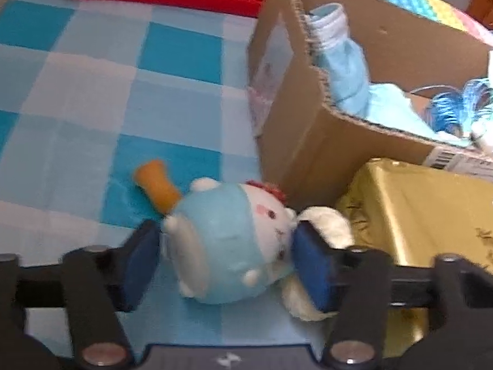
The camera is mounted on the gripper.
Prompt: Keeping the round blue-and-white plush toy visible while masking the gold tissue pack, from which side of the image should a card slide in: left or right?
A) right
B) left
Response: A) right

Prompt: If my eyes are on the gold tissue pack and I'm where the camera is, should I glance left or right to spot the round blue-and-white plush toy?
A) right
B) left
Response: B) left

